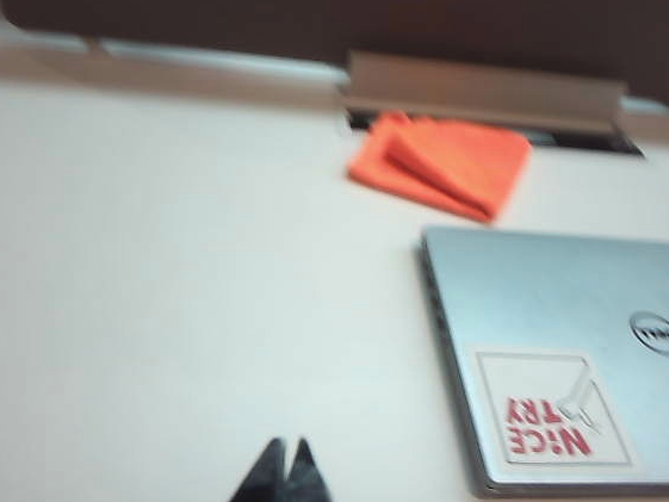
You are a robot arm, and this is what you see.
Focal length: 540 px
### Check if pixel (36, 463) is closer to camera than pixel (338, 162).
yep

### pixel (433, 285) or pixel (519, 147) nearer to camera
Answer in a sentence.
Out of pixel (433, 285) and pixel (519, 147), closest to the camera is pixel (433, 285).

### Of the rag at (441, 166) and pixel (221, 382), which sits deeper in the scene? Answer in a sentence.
Comparing the rag at (441, 166) with pixel (221, 382), the object at greater depth is the rag at (441, 166).

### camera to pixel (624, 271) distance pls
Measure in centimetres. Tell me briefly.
Measured from the camera, pixel (624, 271) is 45.8 cm away.

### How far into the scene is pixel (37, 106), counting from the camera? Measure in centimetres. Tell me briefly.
The distance between the lens and pixel (37, 106) is 57.1 cm.

